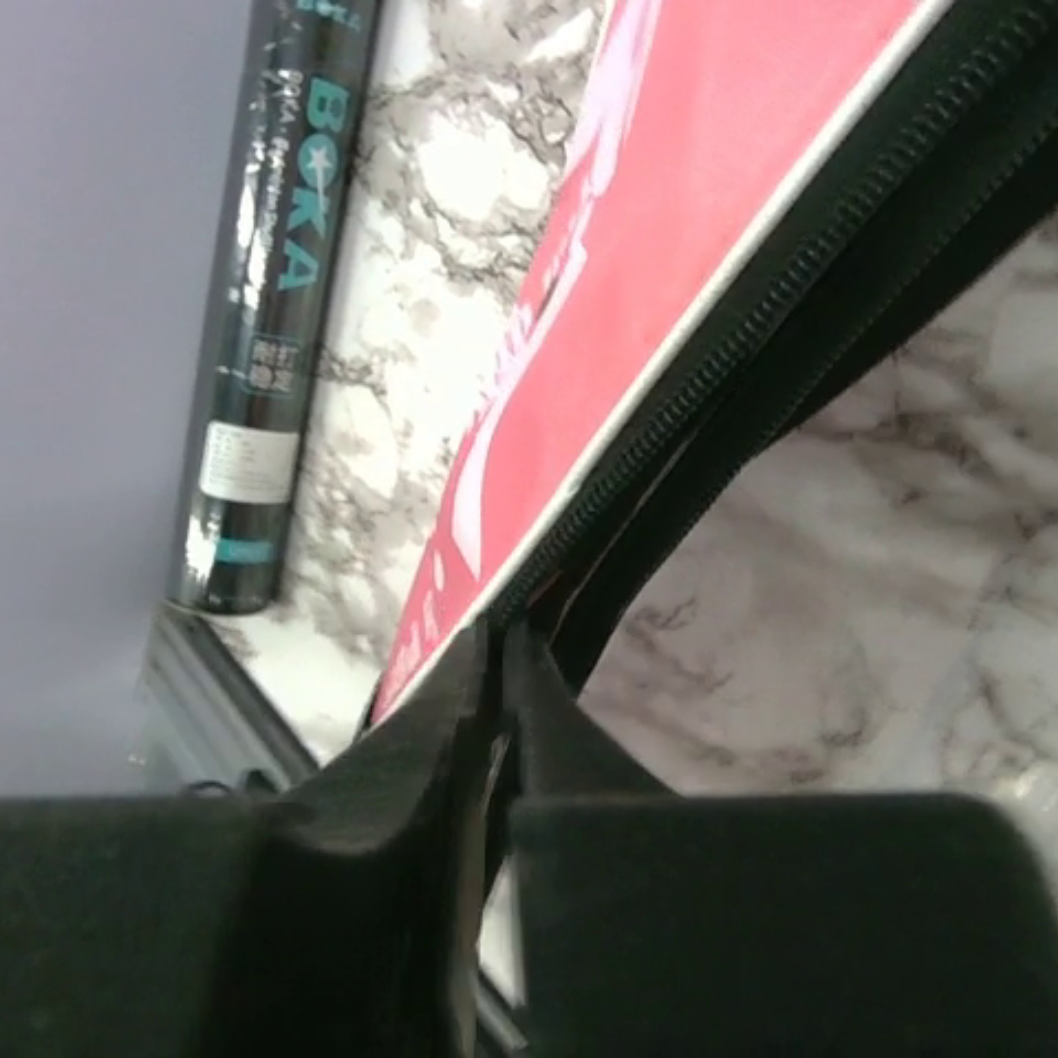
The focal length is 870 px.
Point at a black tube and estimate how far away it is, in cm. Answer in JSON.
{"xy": [311, 45], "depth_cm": 46.3}
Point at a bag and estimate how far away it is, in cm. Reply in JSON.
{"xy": [796, 177], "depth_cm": 10.3}
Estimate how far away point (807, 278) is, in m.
0.11
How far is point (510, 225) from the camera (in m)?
0.41
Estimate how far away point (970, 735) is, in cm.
26.2
